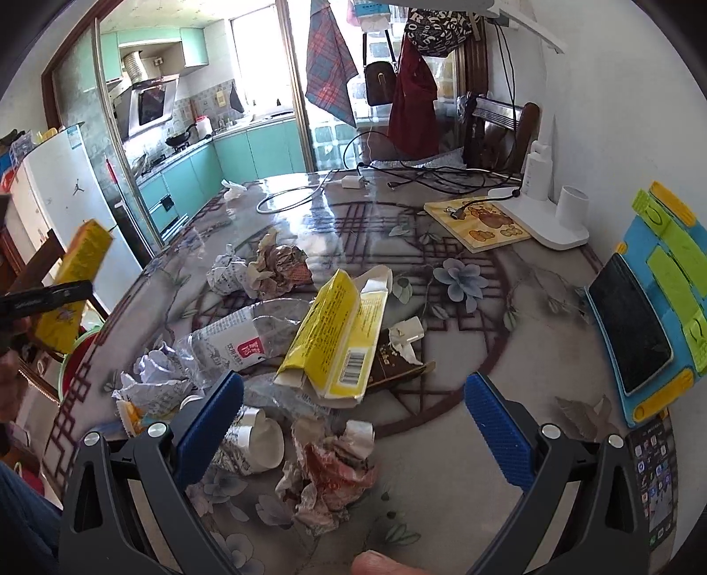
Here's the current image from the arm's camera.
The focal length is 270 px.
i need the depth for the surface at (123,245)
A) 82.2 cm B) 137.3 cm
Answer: B)
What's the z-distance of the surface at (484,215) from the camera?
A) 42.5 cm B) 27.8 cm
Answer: A)
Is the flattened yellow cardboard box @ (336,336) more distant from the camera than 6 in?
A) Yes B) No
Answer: A)
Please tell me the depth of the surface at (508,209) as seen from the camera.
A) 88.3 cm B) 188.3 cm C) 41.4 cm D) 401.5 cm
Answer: C)
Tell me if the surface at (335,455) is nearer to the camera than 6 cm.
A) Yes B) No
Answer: B)
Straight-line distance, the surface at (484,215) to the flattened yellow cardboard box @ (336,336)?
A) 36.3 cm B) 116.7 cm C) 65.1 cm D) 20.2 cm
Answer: A)
